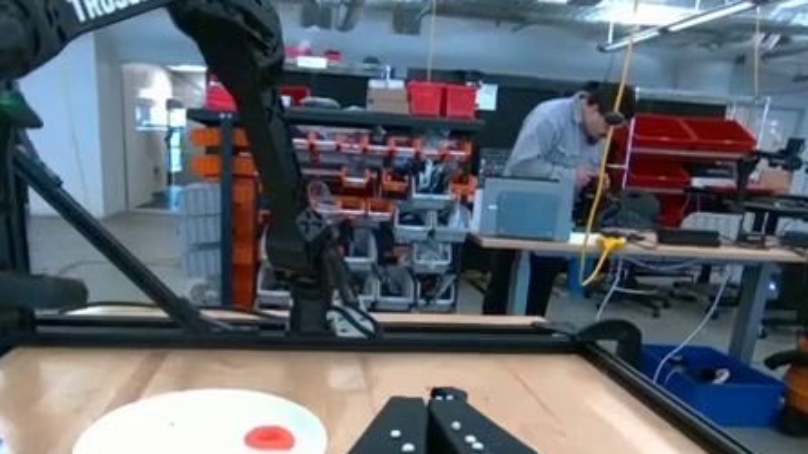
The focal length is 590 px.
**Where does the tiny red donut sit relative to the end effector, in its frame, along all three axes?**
left: 9.1cm, down: 20.5cm, forward: 31.0cm

